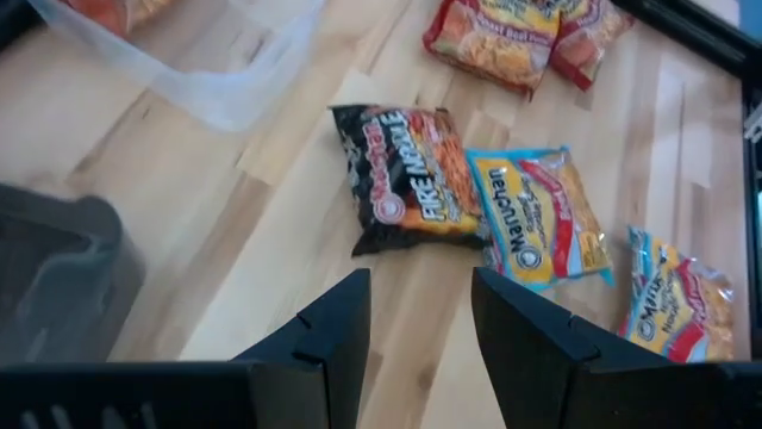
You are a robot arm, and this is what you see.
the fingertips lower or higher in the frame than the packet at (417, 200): Lower.
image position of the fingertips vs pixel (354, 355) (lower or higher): Higher.
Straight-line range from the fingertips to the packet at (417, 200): 19.2 cm.
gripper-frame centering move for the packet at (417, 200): 1.5 cm to the right and 3.4 cm down.
